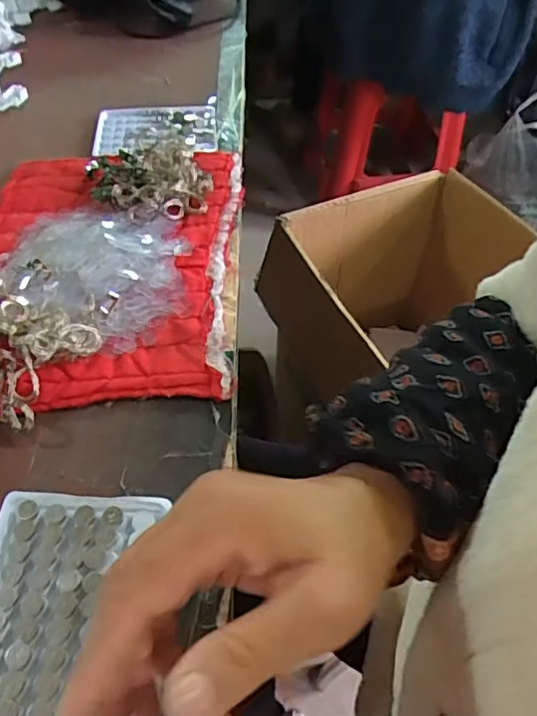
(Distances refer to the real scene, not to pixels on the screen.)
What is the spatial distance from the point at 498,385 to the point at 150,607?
19.2 centimetres

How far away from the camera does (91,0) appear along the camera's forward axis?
83.4 centimetres

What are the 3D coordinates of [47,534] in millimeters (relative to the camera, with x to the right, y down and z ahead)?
(-119, 95, 309)

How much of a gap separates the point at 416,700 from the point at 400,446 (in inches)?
4.90

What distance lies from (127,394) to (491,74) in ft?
4.119

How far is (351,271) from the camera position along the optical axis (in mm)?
1032

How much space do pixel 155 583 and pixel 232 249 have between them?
0.353m

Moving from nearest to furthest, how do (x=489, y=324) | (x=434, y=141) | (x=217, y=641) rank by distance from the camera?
1. (x=217, y=641)
2. (x=489, y=324)
3. (x=434, y=141)

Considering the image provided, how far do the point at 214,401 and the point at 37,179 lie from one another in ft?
1.021

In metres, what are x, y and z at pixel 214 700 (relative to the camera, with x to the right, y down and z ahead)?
(-0.017, 0.103, 0.177)

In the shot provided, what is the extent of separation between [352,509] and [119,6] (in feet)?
2.797

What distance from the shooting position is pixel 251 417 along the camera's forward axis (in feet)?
3.362

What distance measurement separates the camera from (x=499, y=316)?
0.339 meters

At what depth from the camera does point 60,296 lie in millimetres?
441

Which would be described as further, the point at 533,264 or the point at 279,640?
the point at 533,264

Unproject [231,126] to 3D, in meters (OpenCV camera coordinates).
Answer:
(-0.042, -0.261, 0.642)

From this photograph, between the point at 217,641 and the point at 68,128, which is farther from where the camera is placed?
the point at 68,128

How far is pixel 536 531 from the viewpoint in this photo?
0.689 ft

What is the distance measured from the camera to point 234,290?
1.558 ft

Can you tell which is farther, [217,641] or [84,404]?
[84,404]

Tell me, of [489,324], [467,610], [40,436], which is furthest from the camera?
[40,436]

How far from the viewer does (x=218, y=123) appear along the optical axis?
2.072 ft

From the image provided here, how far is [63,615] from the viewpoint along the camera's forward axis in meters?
0.286
